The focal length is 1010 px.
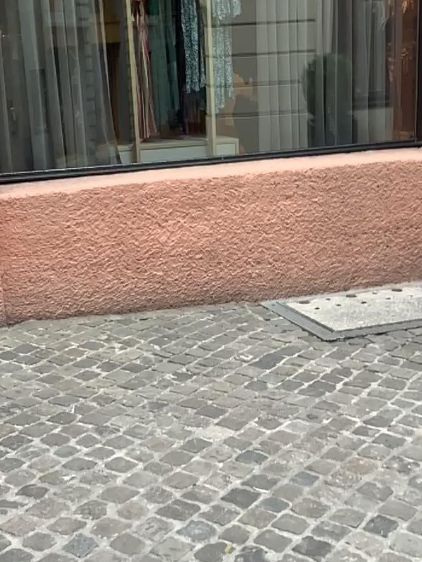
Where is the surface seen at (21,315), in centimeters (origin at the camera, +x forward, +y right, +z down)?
(458, -85, 15)

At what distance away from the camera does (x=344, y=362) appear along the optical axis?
4003 millimetres

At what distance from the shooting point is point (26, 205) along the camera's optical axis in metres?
4.57

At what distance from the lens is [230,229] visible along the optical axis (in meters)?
4.95

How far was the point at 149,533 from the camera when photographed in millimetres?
2754

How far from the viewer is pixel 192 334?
435cm

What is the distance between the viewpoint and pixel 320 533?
277cm

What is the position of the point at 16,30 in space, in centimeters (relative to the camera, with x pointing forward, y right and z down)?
(495, -93, -120)

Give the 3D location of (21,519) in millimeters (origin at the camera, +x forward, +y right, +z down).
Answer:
(2824, -531, 668)

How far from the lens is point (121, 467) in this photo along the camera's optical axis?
3.13 metres

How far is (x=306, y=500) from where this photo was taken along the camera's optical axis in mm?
2945

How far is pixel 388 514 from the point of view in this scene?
2.87 m
